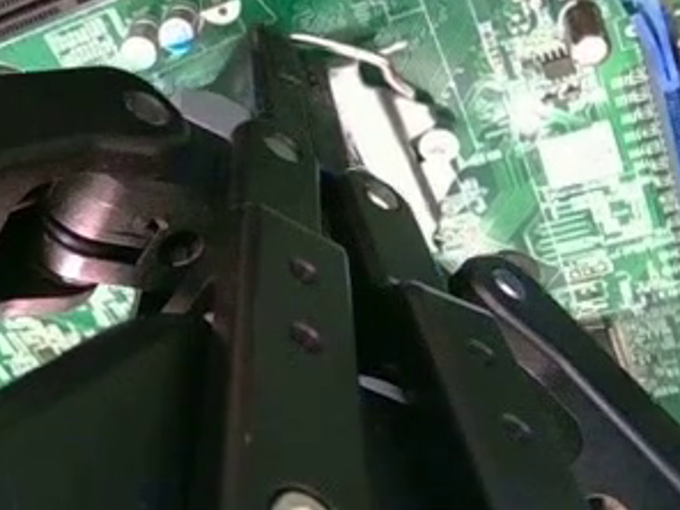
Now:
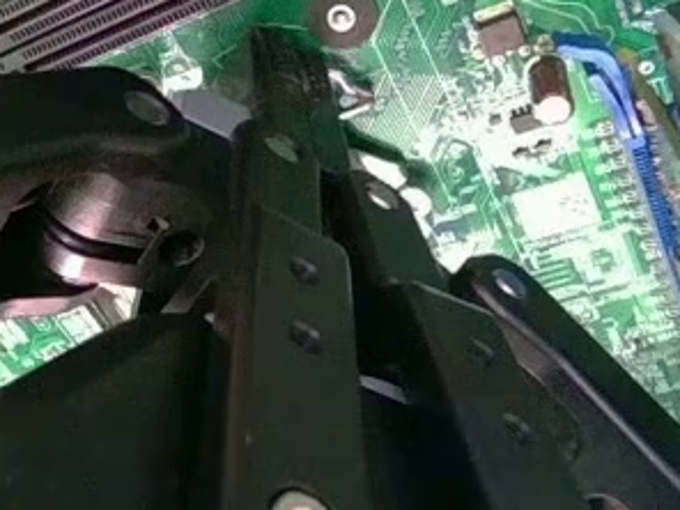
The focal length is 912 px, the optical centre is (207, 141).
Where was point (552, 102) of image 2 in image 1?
[590, 42]
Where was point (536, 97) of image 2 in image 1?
[573, 39]
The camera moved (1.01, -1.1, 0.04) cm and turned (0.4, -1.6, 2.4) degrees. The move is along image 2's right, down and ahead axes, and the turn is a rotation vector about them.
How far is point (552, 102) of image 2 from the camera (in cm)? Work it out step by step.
Match in image 1: (590, 42)
Lens distortion: small
Without the rotation = (590, 42) rotated by (-0.4, 1.6, -2.4) degrees = (616, 31)
Parallax in y = 31 - 102 = -71 px
Pixels from centre = 31 - 141 = -110 px
Depth = (focal length * move down - pixels from centre * move ahead) / parallax = (912 * (-1.1) - (-110) * 0.04) / (-71) = (-1003.2 - (-4.4)) / (-71) = -998.8 / (-71) = 14.1 cm
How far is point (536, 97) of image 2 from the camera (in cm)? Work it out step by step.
Match in image 1: (573, 39)
Lens distortion: small
Without the rotation = (573, 39) rotated by (-0.4, 1.6, -2.4) degrees = (598, 28)
Parallax in y = 28 - 97 = -69 px
Pixels from centre = 28 - 141 = -113 px
Depth = (focal length * move down - pixels from centre * move ahead) / parallax = (912 * (-1.1) - (-113) * 0.04) / (-69) = (-1003.2 - (-4.52)) / (-69) = -998.68 / (-69) = 14.5 cm
